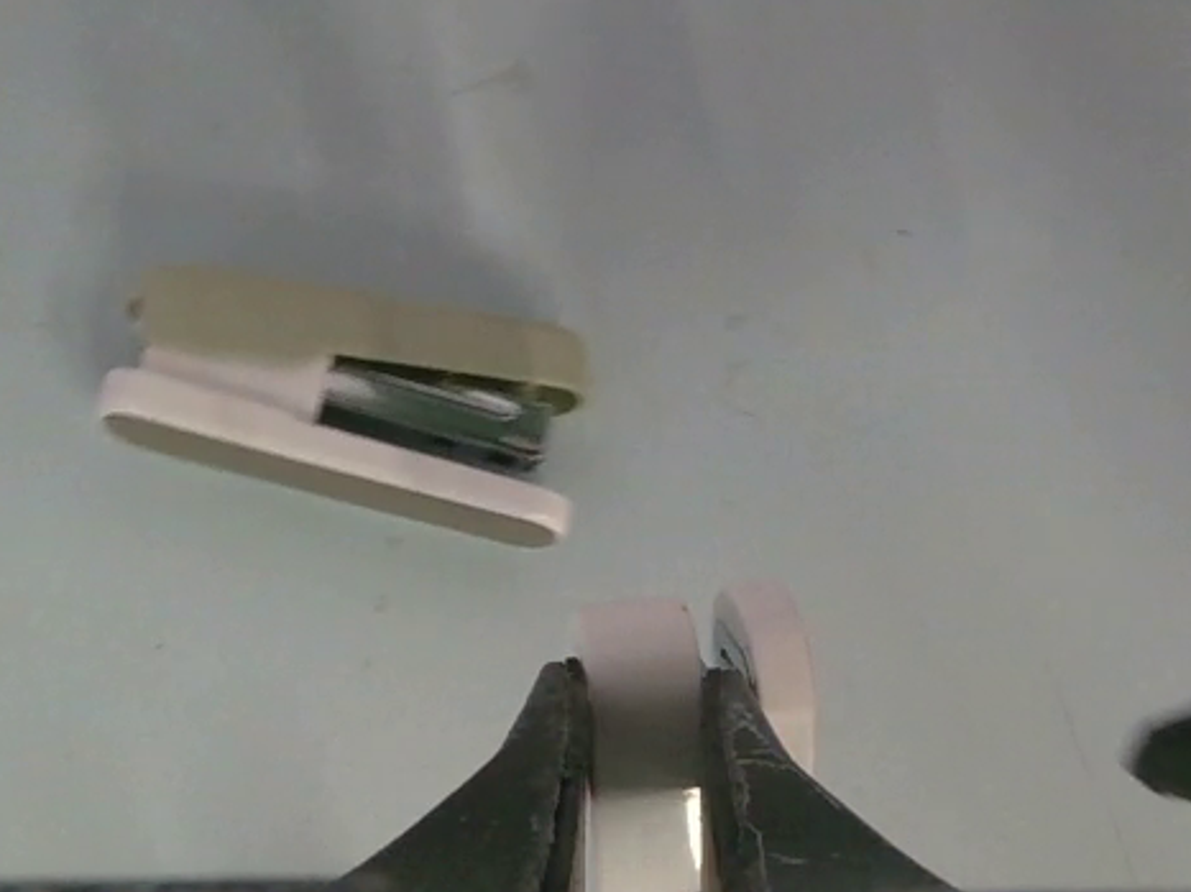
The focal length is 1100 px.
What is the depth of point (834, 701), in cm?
30.4
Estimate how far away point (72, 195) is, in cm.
25.7
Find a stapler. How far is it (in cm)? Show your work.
Pixel: (379, 402)
Endpoints: (134, 366), (544, 437)
Size in the image = sqrt((544 - 134)^2 + (437 - 366)^2) = 416 px
Actual size: about 9.0 cm
Depth = focal length * actual size / size in the image = 1100 * 9.0 / 416 = 23.8 cm
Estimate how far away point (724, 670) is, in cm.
13.8
